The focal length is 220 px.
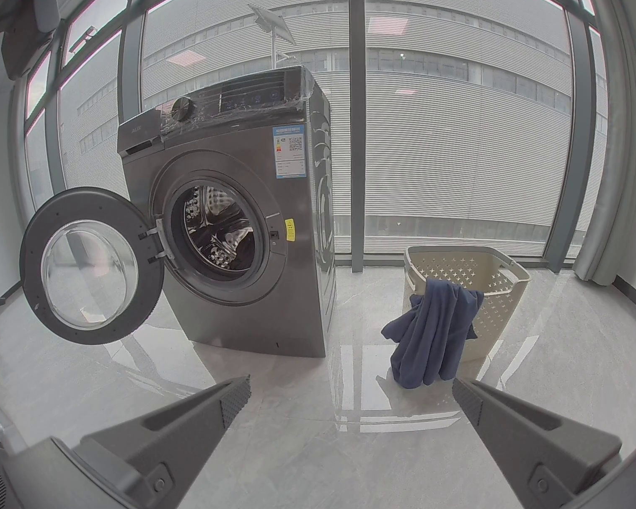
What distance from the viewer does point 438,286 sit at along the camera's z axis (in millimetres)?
472

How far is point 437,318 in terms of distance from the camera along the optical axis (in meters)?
0.482

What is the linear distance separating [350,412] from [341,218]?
1.012m

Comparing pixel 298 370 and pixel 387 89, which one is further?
pixel 387 89

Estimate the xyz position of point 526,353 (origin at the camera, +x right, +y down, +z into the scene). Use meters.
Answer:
(0.809, 0.384, 0.568)

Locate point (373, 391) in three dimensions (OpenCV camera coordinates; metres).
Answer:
(0.165, 0.428, 0.591)

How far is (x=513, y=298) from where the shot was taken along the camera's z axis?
482mm

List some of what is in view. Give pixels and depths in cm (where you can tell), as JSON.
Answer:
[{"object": "basket", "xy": [467, 284]}, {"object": "blue garment", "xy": [432, 332], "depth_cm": 48.9}]

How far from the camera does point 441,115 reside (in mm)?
965

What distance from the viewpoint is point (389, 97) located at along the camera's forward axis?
97.8 cm

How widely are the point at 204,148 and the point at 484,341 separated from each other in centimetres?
98.8

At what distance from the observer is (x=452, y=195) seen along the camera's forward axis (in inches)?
44.85

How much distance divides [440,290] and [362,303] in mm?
560

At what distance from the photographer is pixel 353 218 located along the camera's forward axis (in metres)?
1.142

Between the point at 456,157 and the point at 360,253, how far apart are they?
80.0 cm

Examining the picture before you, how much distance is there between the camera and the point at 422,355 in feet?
1.671

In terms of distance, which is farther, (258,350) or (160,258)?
(258,350)

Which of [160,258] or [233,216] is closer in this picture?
[160,258]
